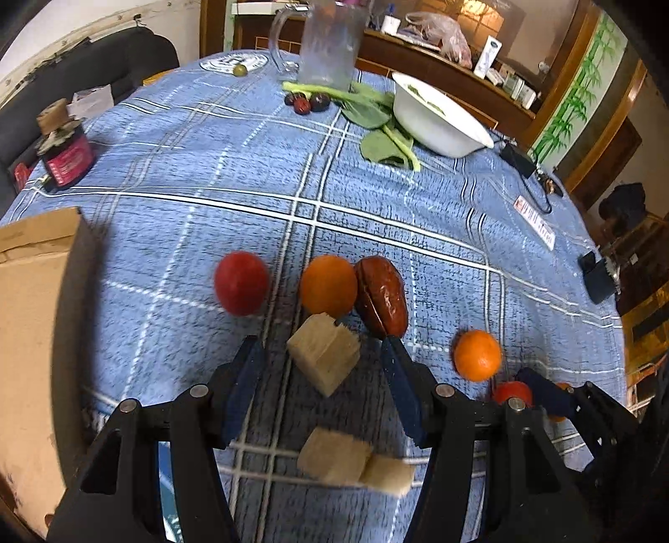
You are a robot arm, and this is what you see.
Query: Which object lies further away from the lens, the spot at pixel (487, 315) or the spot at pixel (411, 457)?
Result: spot at pixel (487, 315)
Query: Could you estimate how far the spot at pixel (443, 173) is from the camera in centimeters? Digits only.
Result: 24.0
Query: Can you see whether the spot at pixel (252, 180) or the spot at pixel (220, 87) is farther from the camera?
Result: spot at pixel (220, 87)
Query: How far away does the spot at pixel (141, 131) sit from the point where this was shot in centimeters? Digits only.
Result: 19.9
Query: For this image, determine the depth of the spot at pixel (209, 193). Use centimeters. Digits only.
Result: 17.0
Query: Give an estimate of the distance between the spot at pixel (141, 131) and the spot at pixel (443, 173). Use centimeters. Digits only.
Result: 33.3
